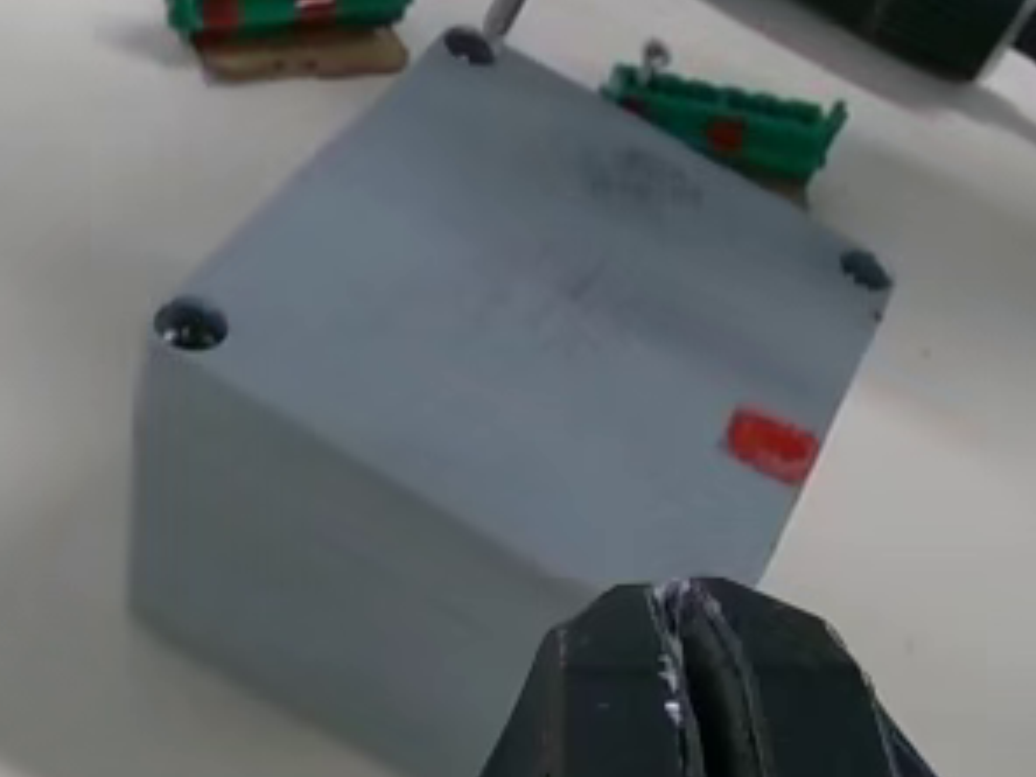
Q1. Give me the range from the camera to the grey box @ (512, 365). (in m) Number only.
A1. 0.16

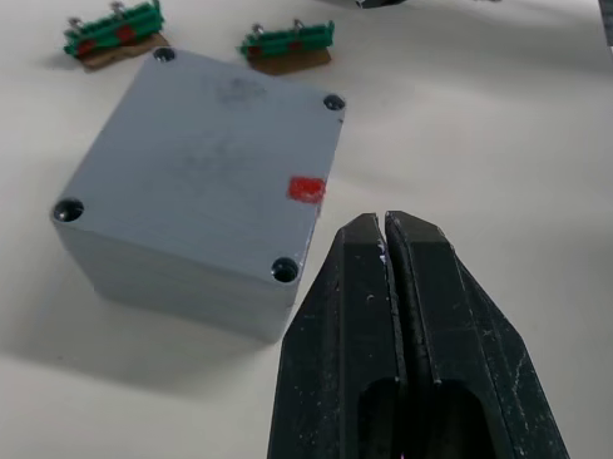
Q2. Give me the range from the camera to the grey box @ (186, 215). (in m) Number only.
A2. 0.14

